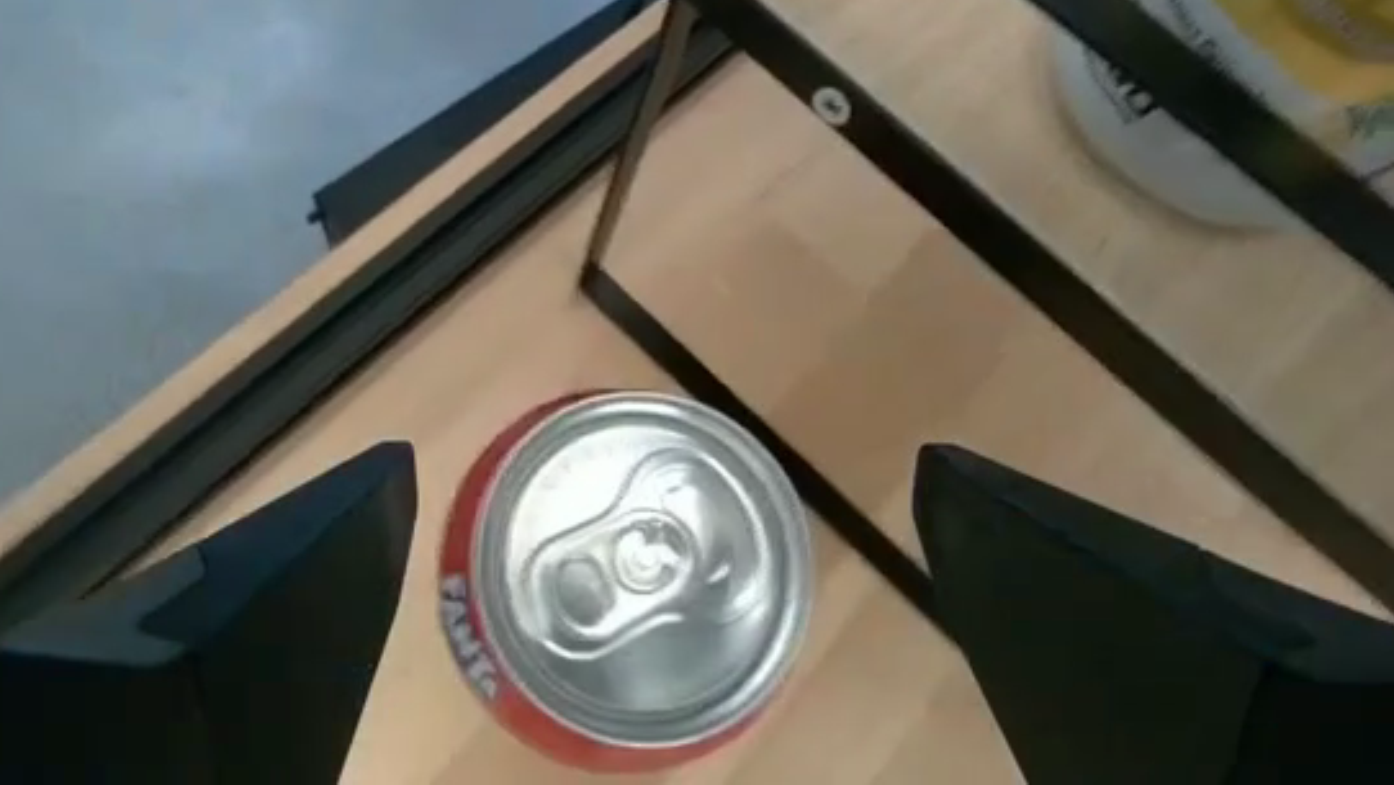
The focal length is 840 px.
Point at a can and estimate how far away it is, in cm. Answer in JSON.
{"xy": [626, 554], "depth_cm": 12.8}
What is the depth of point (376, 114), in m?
1.272
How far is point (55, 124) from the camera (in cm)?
117.3
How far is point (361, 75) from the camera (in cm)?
129.3
